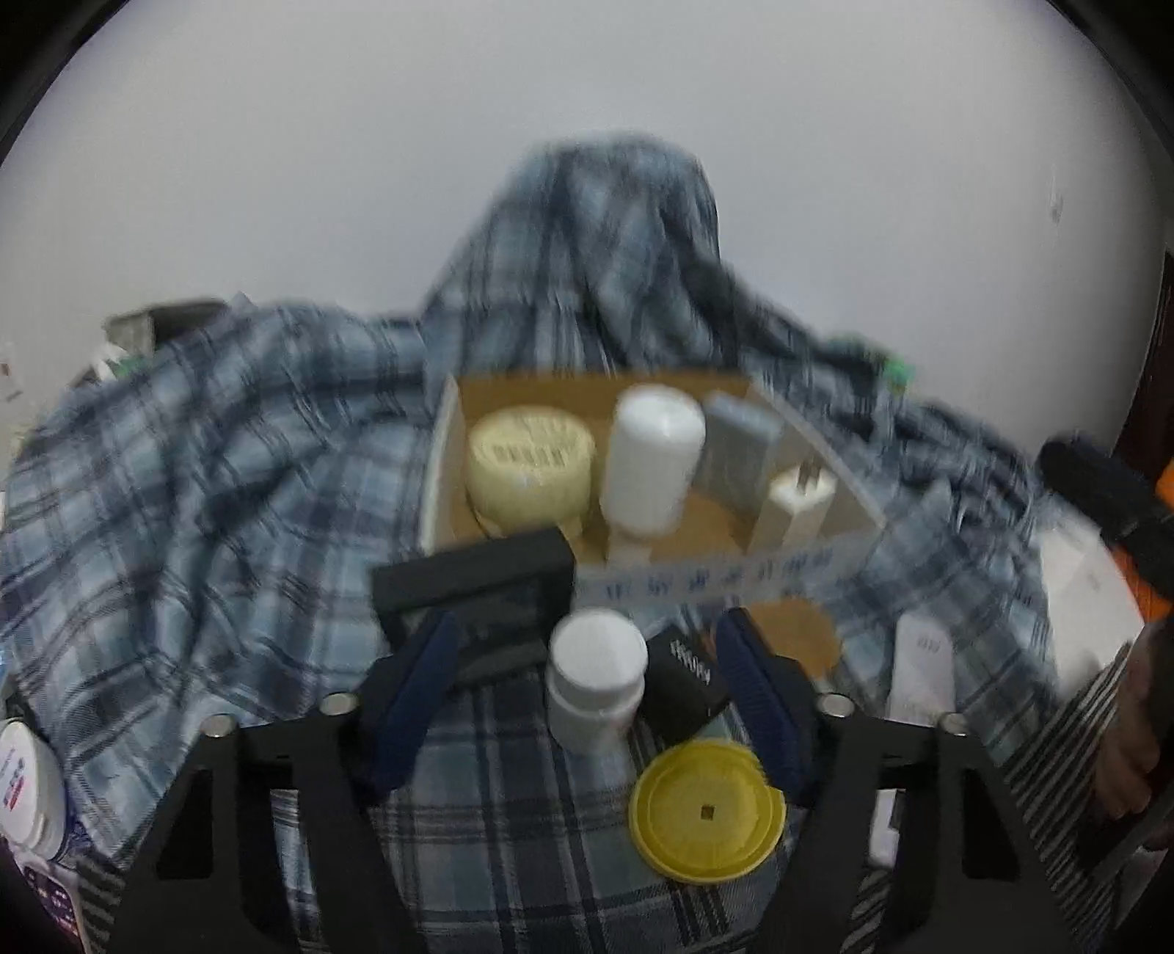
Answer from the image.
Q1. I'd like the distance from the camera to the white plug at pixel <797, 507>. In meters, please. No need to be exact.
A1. About 0.21 m from the camera.

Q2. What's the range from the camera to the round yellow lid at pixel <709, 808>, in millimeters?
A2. Its depth is about 133 mm.

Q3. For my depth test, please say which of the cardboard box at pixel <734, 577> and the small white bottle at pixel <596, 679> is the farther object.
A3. The cardboard box, it's more distant.

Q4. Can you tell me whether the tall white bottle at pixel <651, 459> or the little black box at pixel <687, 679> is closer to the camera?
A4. Going with the little black box.

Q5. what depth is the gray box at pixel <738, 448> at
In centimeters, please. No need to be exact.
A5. I'd say 25 cm.

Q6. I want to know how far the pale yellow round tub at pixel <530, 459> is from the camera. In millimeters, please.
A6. Looks like 226 mm.

